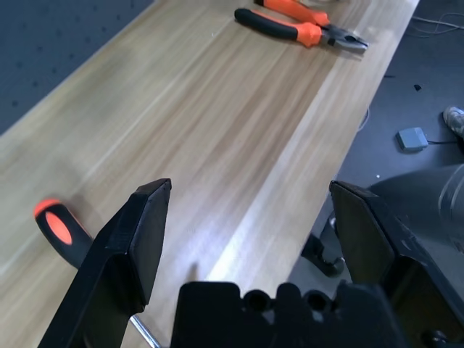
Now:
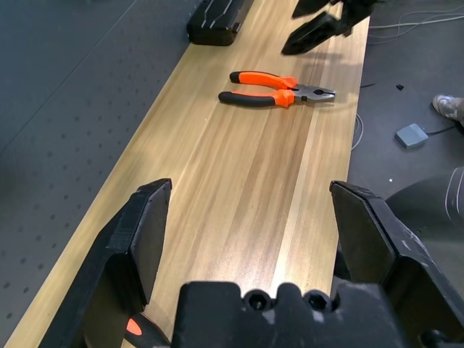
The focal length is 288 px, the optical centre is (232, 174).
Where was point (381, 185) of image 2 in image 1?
[368, 180]
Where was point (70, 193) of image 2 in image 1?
[26, 64]
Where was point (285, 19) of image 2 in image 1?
out of view
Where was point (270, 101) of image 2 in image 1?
[293, 33]
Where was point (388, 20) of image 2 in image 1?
[430, 14]
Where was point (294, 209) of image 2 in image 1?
[285, 157]
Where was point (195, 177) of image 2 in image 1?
[182, 94]
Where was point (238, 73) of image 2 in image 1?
out of view
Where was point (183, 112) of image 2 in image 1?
[189, 19]
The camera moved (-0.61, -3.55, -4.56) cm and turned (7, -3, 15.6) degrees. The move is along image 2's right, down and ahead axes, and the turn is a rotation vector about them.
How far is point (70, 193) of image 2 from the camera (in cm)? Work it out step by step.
Match in image 1: (26, 64)
Lens distortion: small
With the camera's turn undone = (26, 64) rotated by (-7, 3, -15.6) degrees = (37, 158)
Shift in y = 158 - 193 = -35 px
Pixels from centre = 158 - 174 = -16 px
Depth = (focal length * move down - pixels from centre * move ahead) / shift = (288 * (-3.55) - (-16) * (-4.56)) / (-35) = (-1022.4 - 72.96) / (-35) = -1095.36 / (-35) = 31.3 cm
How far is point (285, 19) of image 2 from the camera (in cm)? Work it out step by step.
Match in image 1: out of view, so can't triangulate
Depth by eye ~ 50.4 cm
